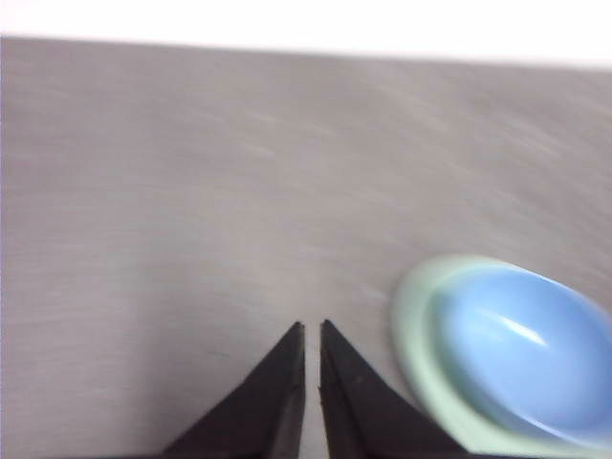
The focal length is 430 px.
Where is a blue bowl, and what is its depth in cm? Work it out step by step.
Pixel: (523, 344)
Opposite edges: (523, 270), (523, 432)
Span in the image = 432 - 270 = 162 px
Actual span ~ 13.0 cm
Distance from the camera = focal length * actual span / span in the image = 430 * 13.0 / 162 = 34.5 cm
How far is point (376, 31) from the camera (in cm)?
73.2
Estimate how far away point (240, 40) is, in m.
0.691
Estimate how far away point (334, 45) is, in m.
0.733
